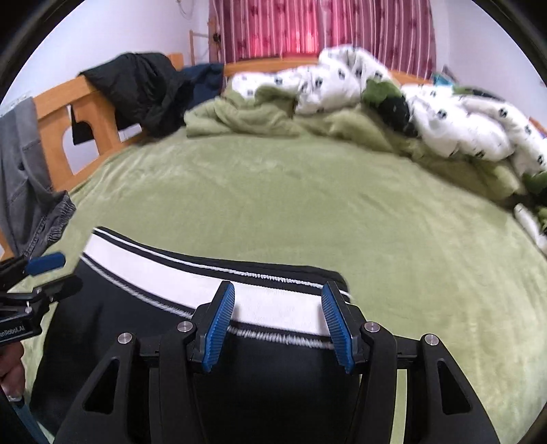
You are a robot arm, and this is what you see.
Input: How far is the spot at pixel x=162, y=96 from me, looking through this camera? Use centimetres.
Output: 59.1 cm.
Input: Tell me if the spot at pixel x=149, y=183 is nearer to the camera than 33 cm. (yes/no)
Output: No.
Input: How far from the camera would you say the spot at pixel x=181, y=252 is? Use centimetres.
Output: 25.8 cm.
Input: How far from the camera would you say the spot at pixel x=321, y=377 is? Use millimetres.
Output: 104 mm.
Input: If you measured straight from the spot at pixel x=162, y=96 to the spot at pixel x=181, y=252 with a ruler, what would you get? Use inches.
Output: 28.1 in.
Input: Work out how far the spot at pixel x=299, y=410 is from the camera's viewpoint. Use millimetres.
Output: 92 mm.
